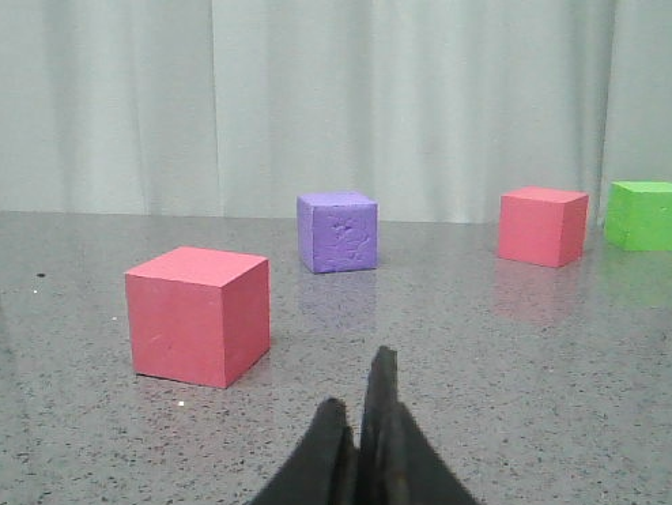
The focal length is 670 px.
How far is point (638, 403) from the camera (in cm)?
36.4
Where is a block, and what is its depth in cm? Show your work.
Pixel: (197, 302)
Endpoints: (130, 318), (269, 315)
Size in pixels = √((269 - 130)² + (318 - 315)²) = 139 px
Real size ≈ 8.1 cm
Distance from the camera = focal length · real size / size in pixels = 670 · 8.1 / 139 = 39.0 cm
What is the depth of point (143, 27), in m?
0.744
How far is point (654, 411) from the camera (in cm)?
35.4
